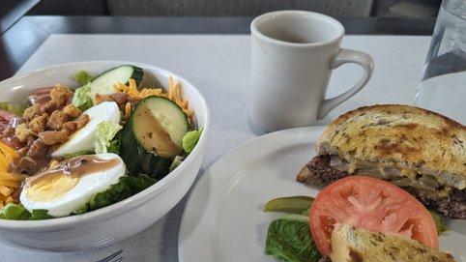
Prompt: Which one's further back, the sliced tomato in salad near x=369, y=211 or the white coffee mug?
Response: the white coffee mug

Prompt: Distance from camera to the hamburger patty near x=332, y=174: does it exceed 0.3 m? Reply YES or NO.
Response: YES

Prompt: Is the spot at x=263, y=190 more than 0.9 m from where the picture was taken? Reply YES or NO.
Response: NO

